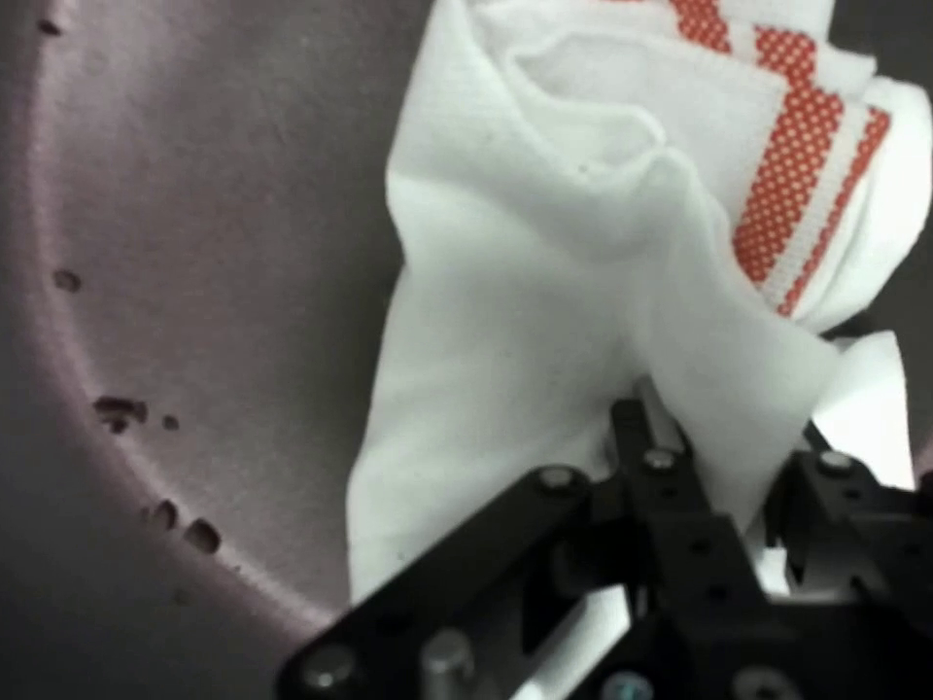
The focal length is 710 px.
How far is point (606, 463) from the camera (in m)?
0.146
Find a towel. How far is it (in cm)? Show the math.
Location: (511, 331)
Endpoints: (391, 301), (870, 301)
Apparent span = 870 − 391 = 479 px
Physical span ≈ 10.4 cm
Depth = focal length × physical span ÷ apparent span = 710 × 10.4 ÷ 479 = 15.4 cm
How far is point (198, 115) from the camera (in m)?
0.149
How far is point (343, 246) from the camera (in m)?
0.161
